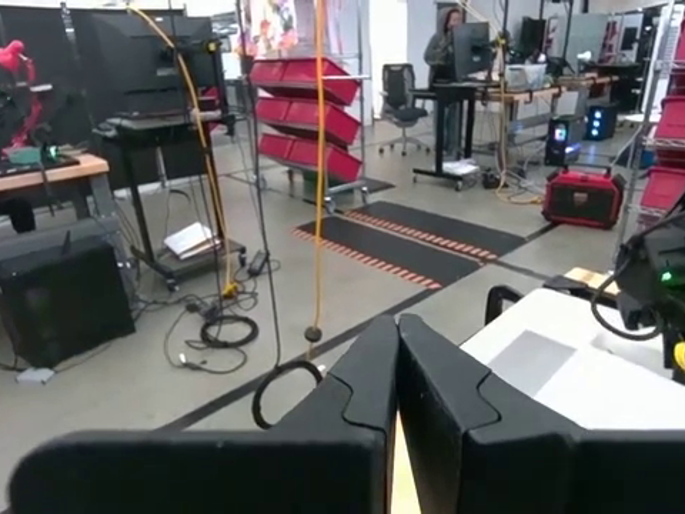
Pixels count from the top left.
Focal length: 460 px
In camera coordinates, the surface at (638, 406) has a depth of 0.5 m.
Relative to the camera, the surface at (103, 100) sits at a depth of 2.5 m.
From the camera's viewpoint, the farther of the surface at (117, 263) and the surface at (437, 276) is the surface at (437, 276).
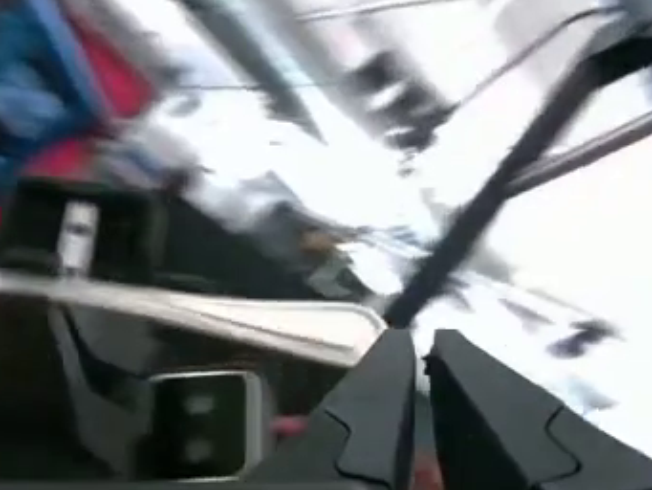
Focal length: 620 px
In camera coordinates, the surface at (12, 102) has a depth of 1.1 m.
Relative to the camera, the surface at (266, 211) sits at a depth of 4.5 m.
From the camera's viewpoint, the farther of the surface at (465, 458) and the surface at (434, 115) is the surface at (434, 115).
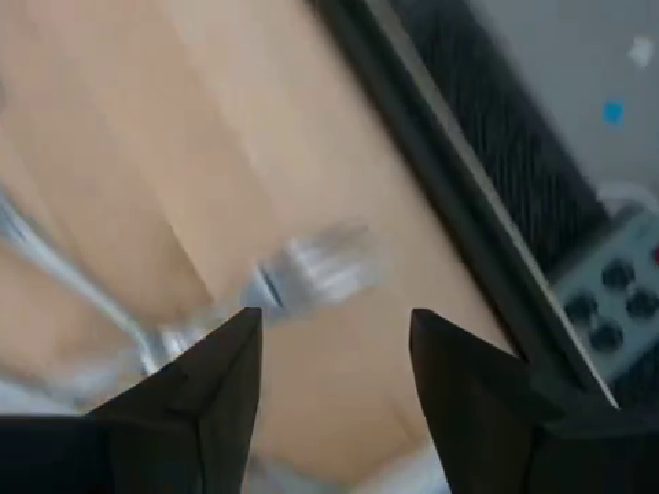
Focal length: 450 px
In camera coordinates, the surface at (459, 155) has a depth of 0.2 m.
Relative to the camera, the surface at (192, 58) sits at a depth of 0.2 m.
